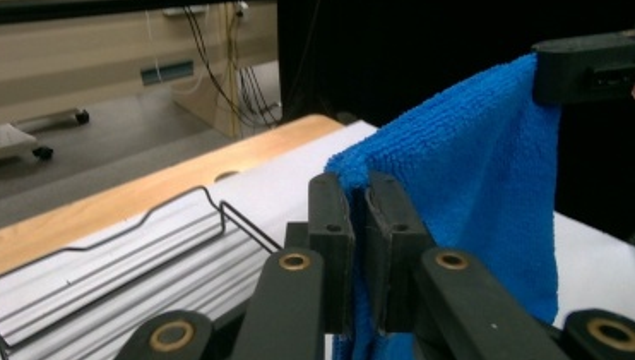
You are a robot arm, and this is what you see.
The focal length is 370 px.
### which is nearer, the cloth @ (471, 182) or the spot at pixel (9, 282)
the cloth @ (471, 182)

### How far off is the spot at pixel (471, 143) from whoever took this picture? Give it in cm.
I'd estimate 14.6 centimeters.

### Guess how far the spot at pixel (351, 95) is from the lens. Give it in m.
Roughly 1.613 meters.

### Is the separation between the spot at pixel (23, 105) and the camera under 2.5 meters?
yes

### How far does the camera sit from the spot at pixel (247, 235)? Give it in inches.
15.8 inches from the camera.

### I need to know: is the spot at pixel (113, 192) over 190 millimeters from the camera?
yes

